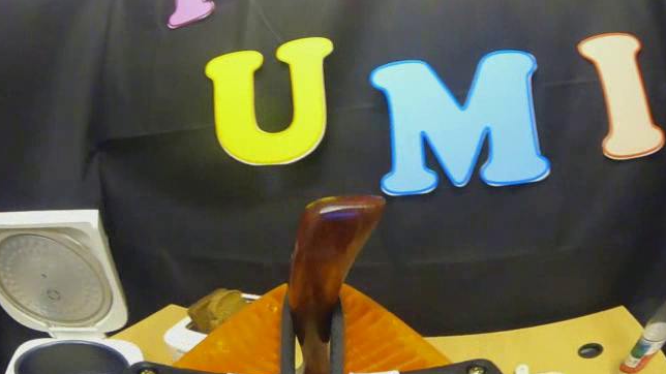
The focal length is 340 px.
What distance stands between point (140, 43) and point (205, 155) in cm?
52.1

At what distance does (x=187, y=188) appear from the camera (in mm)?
812

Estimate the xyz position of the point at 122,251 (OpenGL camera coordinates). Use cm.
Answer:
(-69.5, -27.3, -93.8)

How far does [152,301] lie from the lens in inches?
36.37

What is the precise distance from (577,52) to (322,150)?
614 mm

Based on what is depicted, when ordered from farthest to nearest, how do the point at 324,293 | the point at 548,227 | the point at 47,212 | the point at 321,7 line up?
the point at 321,7 > the point at 548,227 > the point at 47,212 > the point at 324,293

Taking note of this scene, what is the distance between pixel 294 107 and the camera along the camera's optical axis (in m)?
0.699

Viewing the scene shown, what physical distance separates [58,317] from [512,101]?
0.887 metres

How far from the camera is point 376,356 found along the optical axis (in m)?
0.092

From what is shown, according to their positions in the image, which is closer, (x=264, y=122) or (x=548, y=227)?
(x=548, y=227)

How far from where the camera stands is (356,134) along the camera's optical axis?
2.190 ft

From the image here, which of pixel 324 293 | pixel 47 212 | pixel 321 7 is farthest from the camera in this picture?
pixel 321 7

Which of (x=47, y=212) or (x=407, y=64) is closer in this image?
(x=47, y=212)

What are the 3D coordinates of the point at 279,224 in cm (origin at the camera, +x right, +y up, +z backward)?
(-11.9, -9.9, -74.0)

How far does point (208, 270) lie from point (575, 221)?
0.879 meters

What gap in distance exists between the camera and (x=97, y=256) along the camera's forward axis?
347 millimetres

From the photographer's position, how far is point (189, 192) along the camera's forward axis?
31.92 inches

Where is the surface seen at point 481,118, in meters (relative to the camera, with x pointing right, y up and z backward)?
(0.289, 0.141, -0.583)

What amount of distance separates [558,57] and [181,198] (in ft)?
3.220

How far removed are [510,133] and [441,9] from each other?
0.325 meters

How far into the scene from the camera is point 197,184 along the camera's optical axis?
80.0 cm

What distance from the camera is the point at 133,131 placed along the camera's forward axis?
863mm

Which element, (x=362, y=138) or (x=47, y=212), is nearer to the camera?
(x=47, y=212)
